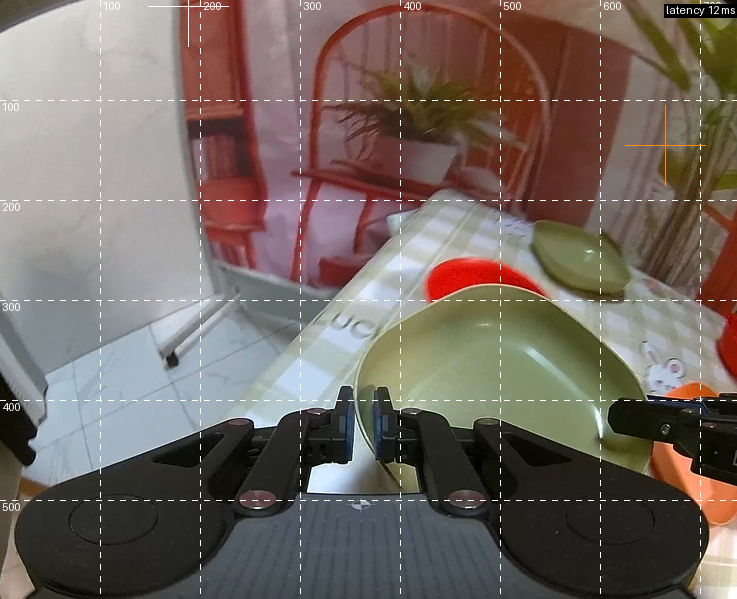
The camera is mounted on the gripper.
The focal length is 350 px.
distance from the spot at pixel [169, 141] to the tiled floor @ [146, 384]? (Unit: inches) 25.5
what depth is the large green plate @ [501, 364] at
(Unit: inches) 7.7
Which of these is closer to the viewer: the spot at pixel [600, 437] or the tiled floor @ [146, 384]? spot at pixel [600, 437]
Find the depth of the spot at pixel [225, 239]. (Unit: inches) 31.7
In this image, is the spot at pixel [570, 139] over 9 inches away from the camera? Yes.
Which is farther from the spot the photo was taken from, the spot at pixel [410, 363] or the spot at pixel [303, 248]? spot at pixel [303, 248]
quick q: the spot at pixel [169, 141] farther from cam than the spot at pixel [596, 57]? Yes.
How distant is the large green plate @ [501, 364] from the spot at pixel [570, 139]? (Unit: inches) 17.0
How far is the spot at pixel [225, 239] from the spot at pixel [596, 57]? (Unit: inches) 33.2
